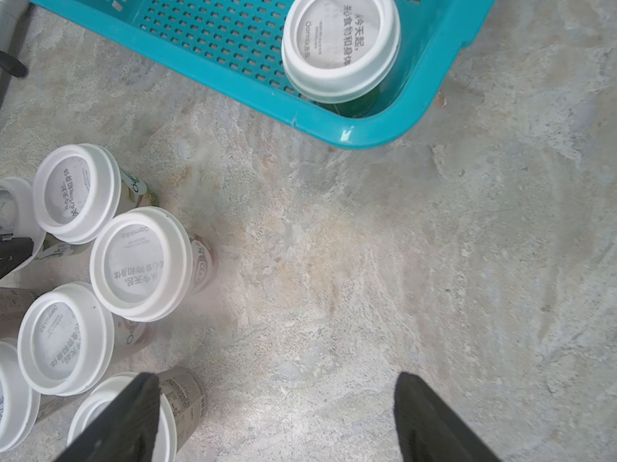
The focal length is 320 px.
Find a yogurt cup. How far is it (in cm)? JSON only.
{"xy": [85, 190], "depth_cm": 23.8}
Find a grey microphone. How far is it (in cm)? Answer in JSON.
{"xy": [5, 7], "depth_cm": 38.4}
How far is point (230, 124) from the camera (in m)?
0.296
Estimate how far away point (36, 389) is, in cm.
21.9
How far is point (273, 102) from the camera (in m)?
0.166
